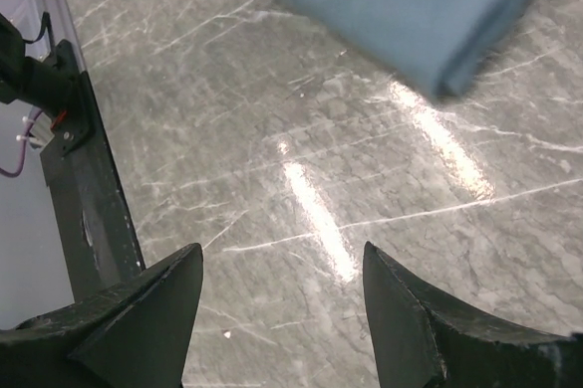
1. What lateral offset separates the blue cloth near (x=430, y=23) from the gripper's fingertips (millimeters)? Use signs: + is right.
112
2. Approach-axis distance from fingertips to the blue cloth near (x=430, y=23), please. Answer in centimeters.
23.3
